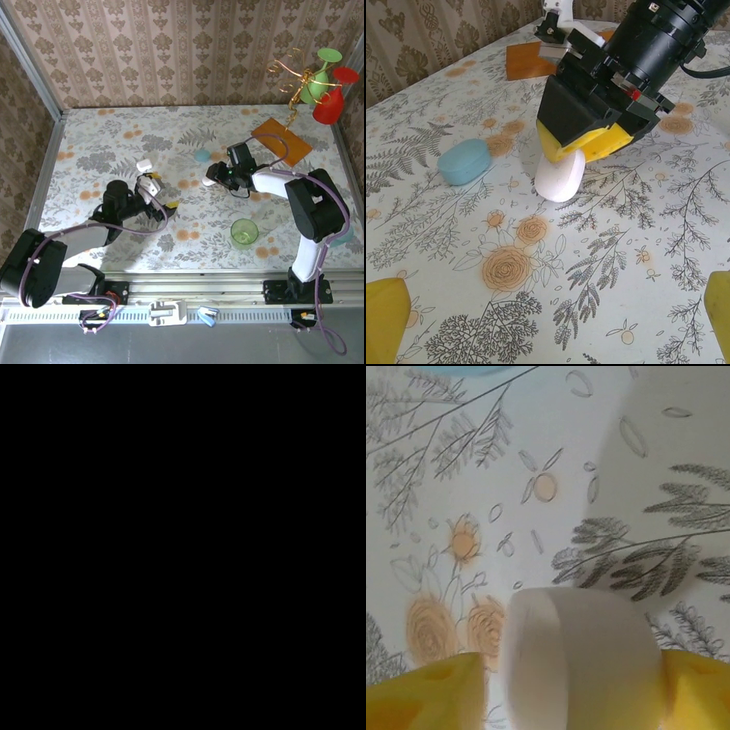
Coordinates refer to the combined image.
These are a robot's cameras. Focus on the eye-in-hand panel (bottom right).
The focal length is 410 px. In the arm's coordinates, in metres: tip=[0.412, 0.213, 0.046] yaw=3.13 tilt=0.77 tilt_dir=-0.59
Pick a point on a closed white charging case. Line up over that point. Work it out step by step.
Closed white charging case: pixel (585, 658)
Going straight down, the gripper lands at: (572, 672)
Offset right in the picture: about 0.007 m
Offset up in the picture: about 0.007 m
Picture right, in the arm's axes = (cos(yaw), sin(yaw)) = (cos(3.13), sin(3.13)) = (-1.000, 0.012)
Picture up, in the arm's axes = (-sin(yaw), cos(yaw)) = (-0.012, -1.000)
Move = offset right * picture right + offset up * picture up = 0.007 * (-1.000, 0.012) + 0.007 * (-0.012, -1.000) = (-0.007, -0.007) m
Goal = tip + move = (0.412, 0.213) + (-0.007, -0.007) = (0.405, 0.206) m
Length of the move = sqrt((-0.007)^2 + (-0.007)^2) = 0.010 m
Lined up already (within 0.02 m)? 0.010 < 0.02, so yes
